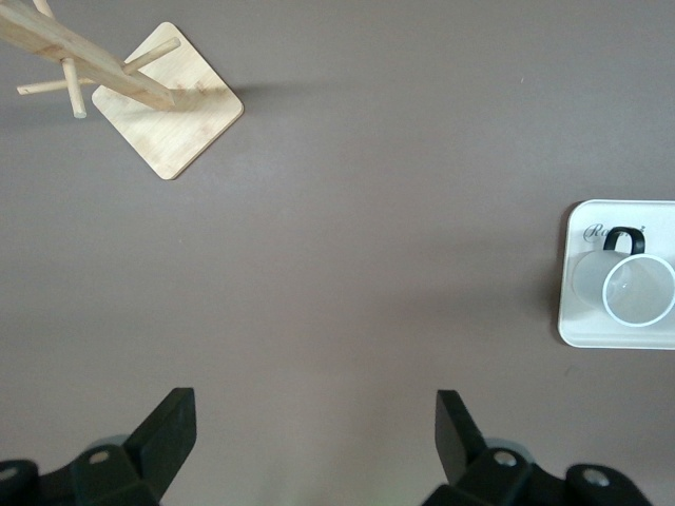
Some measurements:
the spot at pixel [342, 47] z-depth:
0.567 meters
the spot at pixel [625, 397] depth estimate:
0.631 meters
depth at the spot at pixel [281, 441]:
0.657 meters
